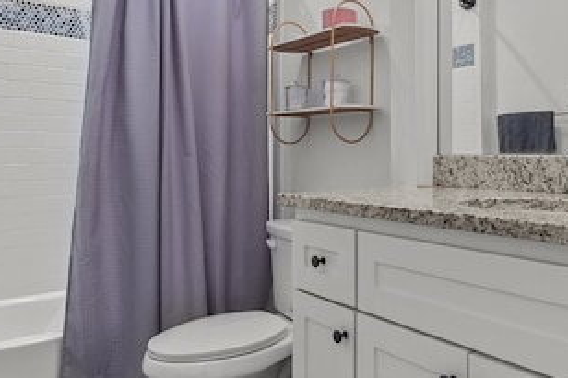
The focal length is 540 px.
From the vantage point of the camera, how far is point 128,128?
218cm

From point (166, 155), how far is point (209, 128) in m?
0.21

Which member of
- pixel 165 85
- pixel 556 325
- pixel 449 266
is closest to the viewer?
pixel 556 325

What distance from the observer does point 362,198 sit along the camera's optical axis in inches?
48.9

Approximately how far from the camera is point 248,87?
7.93ft

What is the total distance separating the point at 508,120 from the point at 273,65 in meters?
1.32

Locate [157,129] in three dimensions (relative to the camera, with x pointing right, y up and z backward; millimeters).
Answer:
(-471, 237, -2223)

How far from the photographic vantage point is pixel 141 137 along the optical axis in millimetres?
2179

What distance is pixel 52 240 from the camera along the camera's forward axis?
279cm

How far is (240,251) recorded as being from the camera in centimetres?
238

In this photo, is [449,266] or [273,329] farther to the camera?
[273,329]

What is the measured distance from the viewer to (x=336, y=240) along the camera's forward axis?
1199 mm

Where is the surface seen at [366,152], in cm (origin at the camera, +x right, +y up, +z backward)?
(31, 14, -196)

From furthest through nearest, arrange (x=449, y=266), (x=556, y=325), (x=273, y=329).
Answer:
(x=273, y=329) → (x=449, y=266) → (x=556, y=325)

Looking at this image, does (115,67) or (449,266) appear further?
(115,67)

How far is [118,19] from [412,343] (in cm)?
175

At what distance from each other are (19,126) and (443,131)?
6.52ft

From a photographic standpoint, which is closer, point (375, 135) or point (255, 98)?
point (375, 135)

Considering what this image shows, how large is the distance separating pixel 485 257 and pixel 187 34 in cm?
178

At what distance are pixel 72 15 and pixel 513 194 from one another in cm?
233

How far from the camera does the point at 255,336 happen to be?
1.84 meters

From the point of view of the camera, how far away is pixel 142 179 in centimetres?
220

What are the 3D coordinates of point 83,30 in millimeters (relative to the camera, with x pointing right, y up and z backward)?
(-942, 782, -2810)
